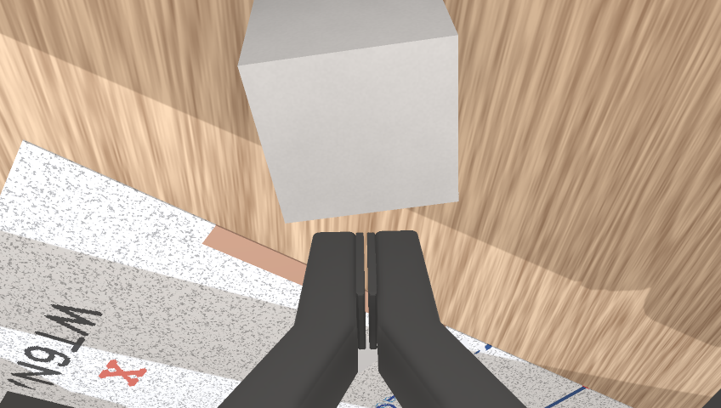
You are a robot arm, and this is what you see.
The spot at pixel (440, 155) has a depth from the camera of 124 mm.
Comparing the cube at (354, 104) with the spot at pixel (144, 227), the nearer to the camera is the cube at (354, 104).
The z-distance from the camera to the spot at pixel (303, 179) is 126 mm.
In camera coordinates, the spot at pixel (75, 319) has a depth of 224 mm.
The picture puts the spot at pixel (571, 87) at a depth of 164 mm.
